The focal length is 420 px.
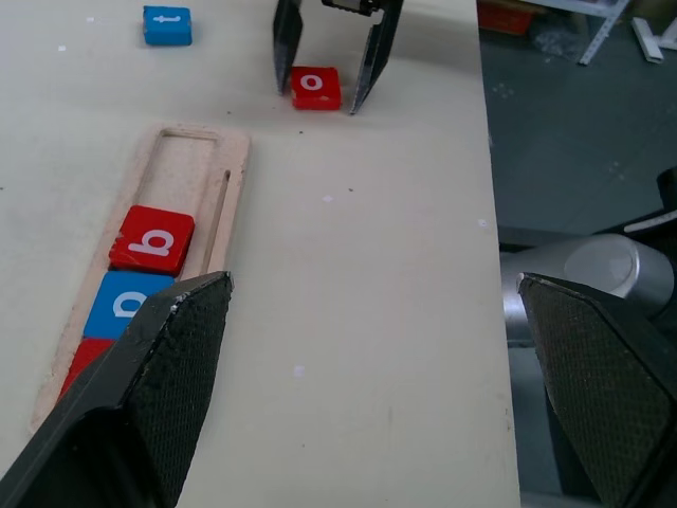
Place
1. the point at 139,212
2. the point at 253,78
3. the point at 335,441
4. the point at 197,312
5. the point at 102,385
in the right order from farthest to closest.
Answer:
the point at 253,78 → the point at 139,212 → the point at 335,441 → the point at 197,312 → the point at 102,385

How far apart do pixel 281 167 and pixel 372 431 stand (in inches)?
5.72

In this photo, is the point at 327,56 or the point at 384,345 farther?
the point at 327,56

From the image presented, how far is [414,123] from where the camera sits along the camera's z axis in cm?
26.6

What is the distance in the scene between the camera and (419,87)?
0.936ft

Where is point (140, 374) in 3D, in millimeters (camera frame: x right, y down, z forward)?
(-29, 17, 60)

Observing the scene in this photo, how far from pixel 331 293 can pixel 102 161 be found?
14.4 cm

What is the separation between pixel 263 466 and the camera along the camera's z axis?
159 millimetres

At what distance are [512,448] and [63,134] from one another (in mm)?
276

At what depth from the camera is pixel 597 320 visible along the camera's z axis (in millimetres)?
73

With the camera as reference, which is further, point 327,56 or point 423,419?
point 327,56

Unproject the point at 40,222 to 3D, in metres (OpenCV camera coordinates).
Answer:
(-0.145, -0.016, 0.201)

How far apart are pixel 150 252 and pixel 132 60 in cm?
15.4

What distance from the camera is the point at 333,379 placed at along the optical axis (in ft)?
0.588

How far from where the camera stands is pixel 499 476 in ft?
0.553

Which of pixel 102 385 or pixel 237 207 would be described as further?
pixel 237 207

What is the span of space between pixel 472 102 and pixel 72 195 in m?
0.251

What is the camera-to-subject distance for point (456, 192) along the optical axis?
0.793 ft

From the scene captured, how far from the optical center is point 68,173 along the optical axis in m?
0.217

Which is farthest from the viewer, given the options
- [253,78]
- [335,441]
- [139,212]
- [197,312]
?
[253,78]

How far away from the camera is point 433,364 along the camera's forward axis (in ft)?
0.618

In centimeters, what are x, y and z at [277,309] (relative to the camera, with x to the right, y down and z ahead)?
(-2.8, 2.5, 19.2)

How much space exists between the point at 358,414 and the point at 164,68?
0.241 meters
